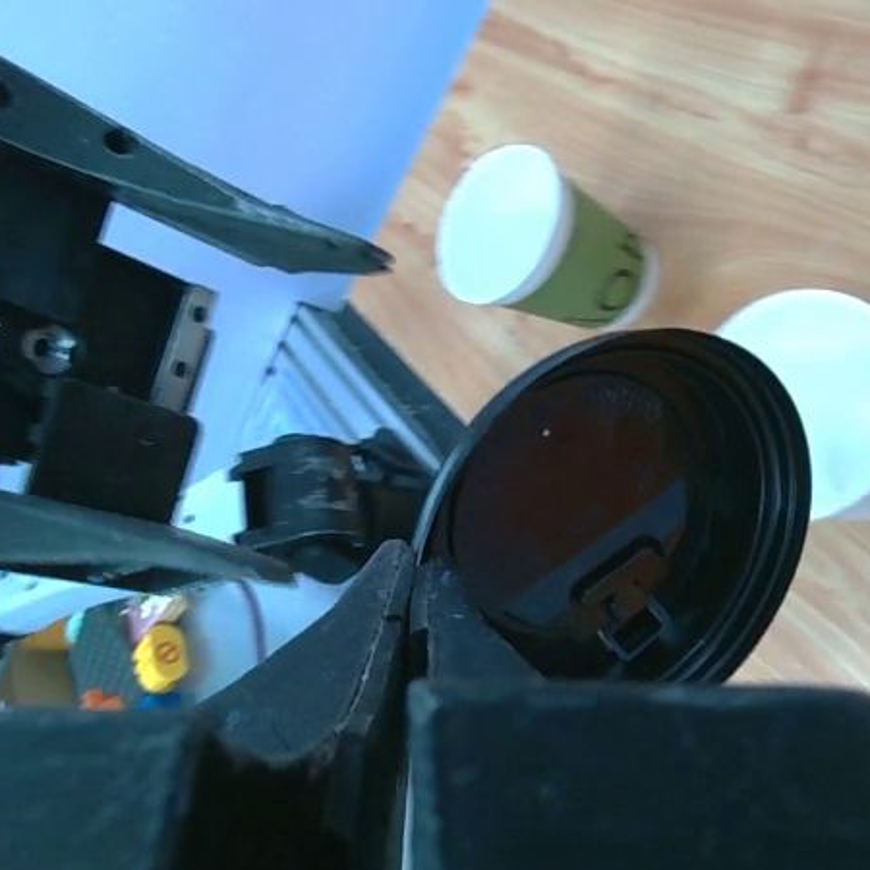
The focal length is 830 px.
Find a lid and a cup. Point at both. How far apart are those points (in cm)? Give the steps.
Lid: pixel (619, 493), depth ≈ 17.9 cm
Cup: pixel (540, 256), depth ≈ 42.3 cm
Gap in the image plane ≈ 11.1 cm
Depth gap = 42.3 - 17.9 = 24.4 cm
Distance = √(gap in the image plane² + depth gap²) = √(11.1² + 24.4²) = 26.8 cm
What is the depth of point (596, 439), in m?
0.176
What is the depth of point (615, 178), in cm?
54.0
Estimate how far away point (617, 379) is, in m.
0.174
